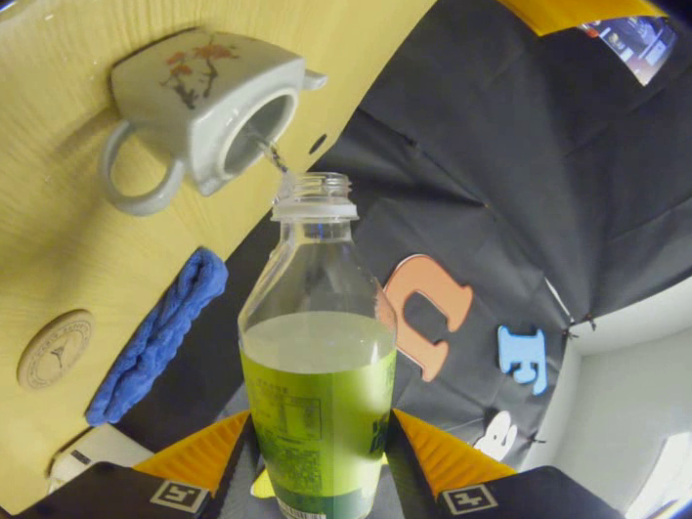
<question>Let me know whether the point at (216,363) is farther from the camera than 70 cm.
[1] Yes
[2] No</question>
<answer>2</answer>
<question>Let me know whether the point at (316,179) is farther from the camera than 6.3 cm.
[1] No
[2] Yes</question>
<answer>2</answer>
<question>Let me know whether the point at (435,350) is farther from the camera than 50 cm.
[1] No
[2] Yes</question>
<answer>2</answer>
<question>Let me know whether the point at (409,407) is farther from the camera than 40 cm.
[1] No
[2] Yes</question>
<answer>2</answer>
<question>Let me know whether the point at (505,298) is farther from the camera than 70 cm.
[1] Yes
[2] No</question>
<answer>1</answer>
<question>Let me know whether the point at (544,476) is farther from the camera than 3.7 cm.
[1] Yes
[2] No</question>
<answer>1</answer>
